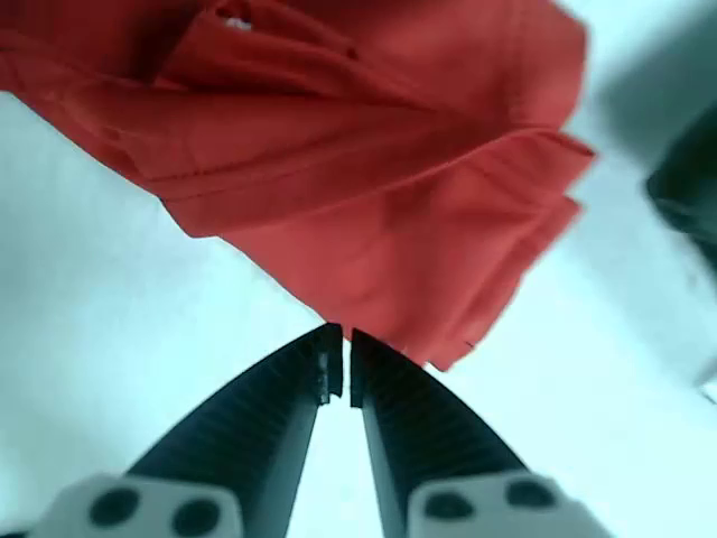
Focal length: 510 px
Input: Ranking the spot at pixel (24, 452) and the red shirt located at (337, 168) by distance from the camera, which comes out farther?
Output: The spot at pixel (24, 452).
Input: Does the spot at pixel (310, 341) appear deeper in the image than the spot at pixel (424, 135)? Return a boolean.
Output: False
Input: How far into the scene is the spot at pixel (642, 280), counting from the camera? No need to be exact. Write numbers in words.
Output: Nineteen centimetres.
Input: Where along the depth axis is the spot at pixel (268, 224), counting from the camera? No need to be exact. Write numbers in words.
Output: Sixteen centimetres.
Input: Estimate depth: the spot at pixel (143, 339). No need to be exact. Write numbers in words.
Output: Nineteen centimetres.
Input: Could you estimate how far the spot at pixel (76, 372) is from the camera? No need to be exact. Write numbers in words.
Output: Twenty centimetres.
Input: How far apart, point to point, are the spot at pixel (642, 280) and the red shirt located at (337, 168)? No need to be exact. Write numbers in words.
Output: Twelve centimetres.
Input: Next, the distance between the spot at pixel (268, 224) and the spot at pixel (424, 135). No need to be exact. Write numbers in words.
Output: Six centimetres.
